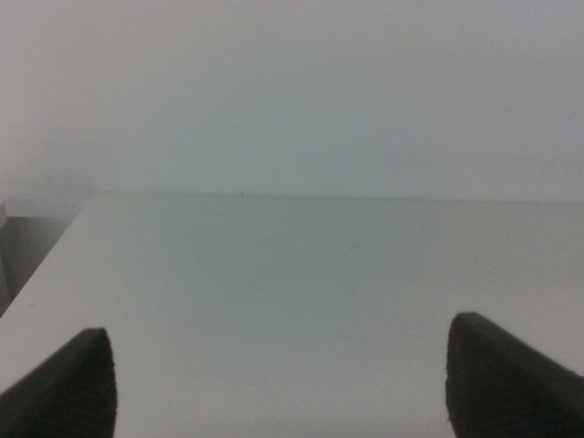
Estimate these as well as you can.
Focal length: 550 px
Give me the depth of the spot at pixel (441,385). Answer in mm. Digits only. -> 385
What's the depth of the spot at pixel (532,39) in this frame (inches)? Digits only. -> 23.0
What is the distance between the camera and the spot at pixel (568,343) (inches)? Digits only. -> 17.0
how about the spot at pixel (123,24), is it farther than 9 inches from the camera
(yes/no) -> Yes
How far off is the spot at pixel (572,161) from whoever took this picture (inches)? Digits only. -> 25.4
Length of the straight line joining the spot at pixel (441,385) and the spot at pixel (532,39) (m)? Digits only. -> 0.389
